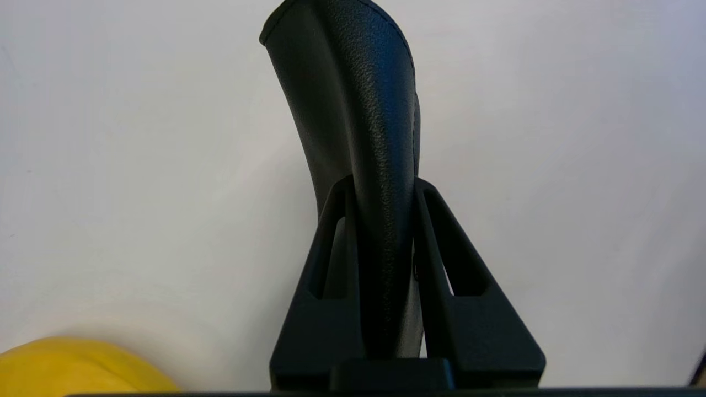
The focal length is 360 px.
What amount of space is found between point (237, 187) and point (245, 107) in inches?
2.05

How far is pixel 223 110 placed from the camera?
0.223 meters

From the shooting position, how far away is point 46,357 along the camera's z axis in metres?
0.160

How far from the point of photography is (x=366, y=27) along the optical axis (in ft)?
0.291

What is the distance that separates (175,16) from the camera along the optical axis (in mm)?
226

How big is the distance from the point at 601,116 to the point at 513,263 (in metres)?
0.149

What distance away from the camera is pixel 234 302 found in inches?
8.10

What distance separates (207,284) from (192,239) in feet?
0.092

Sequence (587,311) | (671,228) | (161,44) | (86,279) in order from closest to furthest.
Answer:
(86,279) → (161,44) → (587,311) → (671,228)

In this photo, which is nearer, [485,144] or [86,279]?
[86,279]

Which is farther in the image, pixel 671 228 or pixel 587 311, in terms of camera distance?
pixel 671 228

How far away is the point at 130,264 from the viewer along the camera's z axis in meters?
0.198

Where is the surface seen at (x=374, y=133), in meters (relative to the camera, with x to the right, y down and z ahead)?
(0.004, -0.018, 0.092)

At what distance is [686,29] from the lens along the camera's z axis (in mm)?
322

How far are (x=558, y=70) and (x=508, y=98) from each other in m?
0.056

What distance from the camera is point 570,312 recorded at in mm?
251

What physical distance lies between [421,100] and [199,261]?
0.180 m

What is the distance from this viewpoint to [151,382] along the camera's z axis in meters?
0.169

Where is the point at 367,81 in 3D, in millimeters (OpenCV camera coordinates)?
(2, -31, 90)

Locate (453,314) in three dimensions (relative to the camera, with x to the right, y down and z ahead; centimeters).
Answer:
(1.9, 2.3, 7.2)

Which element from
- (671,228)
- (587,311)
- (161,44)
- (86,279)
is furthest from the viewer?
(671,228)

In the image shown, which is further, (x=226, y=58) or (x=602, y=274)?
(x=602, y=274)

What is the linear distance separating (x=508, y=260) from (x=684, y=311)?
0.154m
